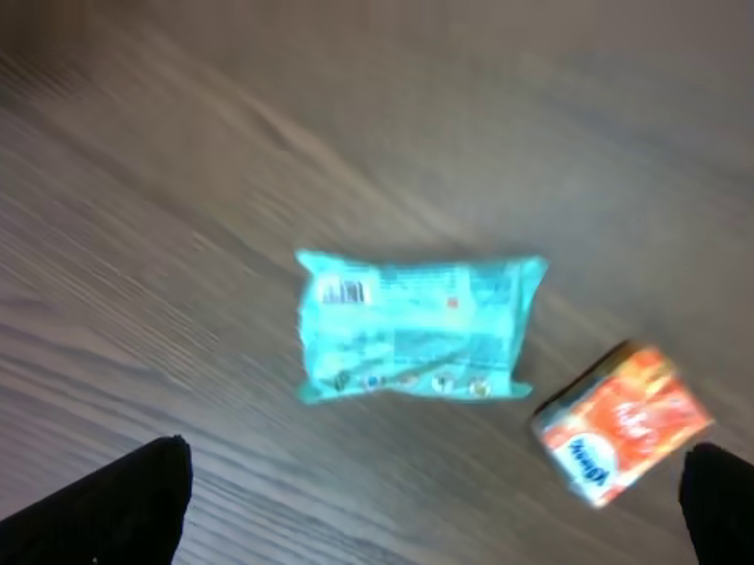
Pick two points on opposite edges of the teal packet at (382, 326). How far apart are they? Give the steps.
True size ≈ 12.1 cm
Edges: (300, 326), (525, 326)
Size in the image = 525 - 300 = 225 px
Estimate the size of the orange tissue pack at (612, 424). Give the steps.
True size ≈ 7.7 cm
Edges: (558, 466), (676, 375)
Size in the image = √((676 - 558)² + (466 - 375)²) = 149 px
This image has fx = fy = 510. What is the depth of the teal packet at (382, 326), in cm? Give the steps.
Depth = focal length × true size / size in the image = 510 × 12.1 / 225 = 27.4 cm
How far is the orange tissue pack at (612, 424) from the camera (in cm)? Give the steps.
Depth = focal length × true size / size in the image = 510 × 7.7 / 149 = 26.4 cm
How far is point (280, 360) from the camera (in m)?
0.292
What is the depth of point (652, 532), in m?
0.286
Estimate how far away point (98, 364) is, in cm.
29.5
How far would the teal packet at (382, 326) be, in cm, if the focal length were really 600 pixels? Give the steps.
Depth = focal length × true size / size in the image = 600 × 12.1 / 225 = 32.3 cm
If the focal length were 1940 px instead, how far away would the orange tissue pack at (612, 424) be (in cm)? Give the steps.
Depth = focal length × true size / size in the image = 1940 × 7.7 / 149 = 100.3 cm
